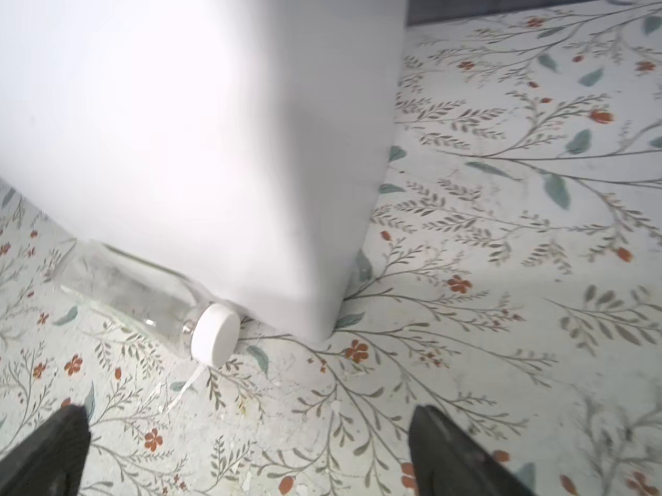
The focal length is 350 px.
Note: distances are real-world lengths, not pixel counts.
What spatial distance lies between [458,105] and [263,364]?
0.304 m

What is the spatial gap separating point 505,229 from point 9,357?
447 mm

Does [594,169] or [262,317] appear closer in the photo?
[262,317]

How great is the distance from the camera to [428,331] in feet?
0.917

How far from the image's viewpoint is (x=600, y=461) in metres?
0.242

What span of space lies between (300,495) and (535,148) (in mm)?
321

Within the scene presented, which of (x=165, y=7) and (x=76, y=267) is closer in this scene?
(x=165, y=7)

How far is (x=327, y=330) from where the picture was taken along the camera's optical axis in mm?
266

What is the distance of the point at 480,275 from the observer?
0.980 ft

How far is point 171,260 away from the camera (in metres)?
0.235

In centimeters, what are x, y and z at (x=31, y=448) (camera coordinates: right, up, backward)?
(-6.4, -4.1, -6.6)

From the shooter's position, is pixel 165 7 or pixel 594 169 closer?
pixel 165 7

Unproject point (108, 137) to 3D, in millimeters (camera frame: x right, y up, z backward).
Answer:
(-91, 42, -127)

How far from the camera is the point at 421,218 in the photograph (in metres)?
0.326

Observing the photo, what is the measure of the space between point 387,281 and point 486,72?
9.93 inches

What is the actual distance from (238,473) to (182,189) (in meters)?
0.189

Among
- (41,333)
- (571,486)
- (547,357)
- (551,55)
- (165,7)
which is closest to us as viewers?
(165,7)

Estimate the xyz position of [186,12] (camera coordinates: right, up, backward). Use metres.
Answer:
(-0.035, 0.054, -0.077)

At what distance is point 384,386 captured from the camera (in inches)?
10.34

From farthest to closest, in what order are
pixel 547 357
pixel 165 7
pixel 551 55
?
pixel 551 55 → pixel 547 357 → pixel 165 7

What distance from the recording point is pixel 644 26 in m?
0.414

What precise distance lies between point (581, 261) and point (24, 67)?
1.147 ft

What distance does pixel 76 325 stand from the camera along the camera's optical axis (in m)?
0.295
